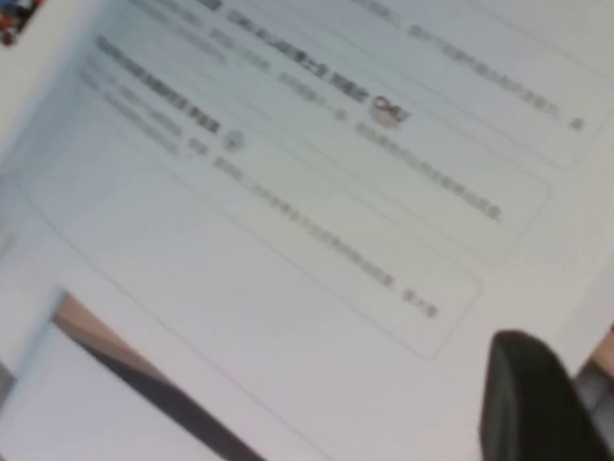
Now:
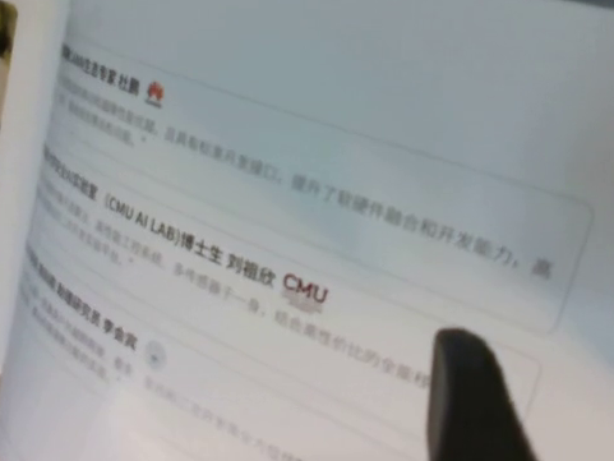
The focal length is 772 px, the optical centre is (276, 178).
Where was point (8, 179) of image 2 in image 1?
out of view
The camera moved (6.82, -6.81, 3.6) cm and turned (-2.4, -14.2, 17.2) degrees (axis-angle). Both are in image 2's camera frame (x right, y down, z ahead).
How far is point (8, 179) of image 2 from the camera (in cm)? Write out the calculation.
Same point in image 1: out of view, so can't triangulate
Estimated depth ≈ 27.3 cm
